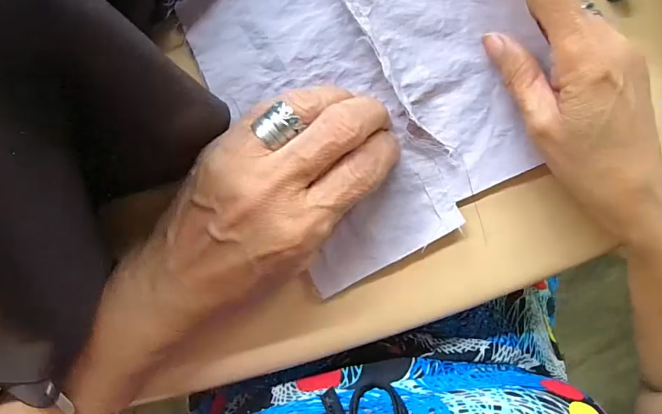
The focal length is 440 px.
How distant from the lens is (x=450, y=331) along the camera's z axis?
260 mm

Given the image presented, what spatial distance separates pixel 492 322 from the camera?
27.0 centimetres

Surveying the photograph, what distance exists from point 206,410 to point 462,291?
0.211 metres

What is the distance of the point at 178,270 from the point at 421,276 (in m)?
0.116

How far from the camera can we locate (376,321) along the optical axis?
0.219 metres

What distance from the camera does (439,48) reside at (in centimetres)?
19.1

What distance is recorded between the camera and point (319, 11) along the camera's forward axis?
186mm

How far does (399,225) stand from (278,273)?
6.7cm

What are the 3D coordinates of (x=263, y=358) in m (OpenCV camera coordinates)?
(-0.038, 0.082, 0.225)

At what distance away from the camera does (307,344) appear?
22.3 cm

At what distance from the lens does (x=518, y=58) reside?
16.7 cm

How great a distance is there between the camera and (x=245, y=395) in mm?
264

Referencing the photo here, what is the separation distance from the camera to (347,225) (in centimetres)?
20.6

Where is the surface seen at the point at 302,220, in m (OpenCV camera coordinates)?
(-0.010, 0.005, 0.157)

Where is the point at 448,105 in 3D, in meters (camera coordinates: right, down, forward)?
(0.055, -0.048, 0.197)
